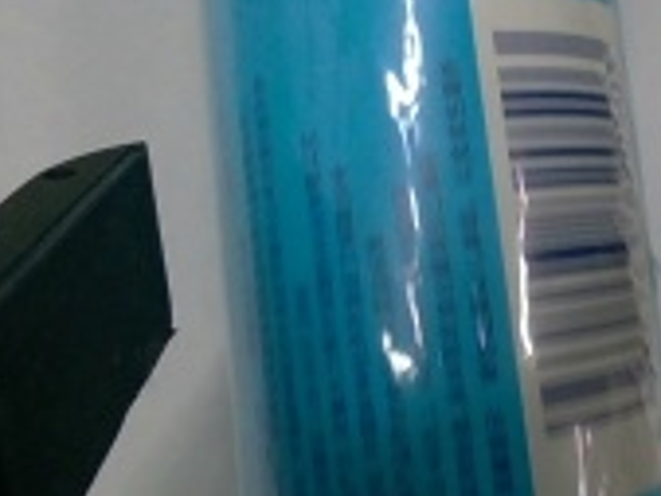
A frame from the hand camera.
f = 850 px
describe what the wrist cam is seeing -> A blurry close-up of a shiny blue package with small dark print and a barcode on a white panel, with a dark angular gripper part at the left against a pale background.
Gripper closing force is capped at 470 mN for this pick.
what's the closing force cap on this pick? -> The closing force is capped at 470 mN.
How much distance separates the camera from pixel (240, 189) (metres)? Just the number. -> 0.103
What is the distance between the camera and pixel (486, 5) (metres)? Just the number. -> 0.092
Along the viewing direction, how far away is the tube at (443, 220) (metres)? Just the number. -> 0.091
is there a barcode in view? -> Yes, there is.
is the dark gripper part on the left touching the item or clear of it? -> Clear of it.
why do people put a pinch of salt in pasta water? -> It seasons the pasta as it cooks.
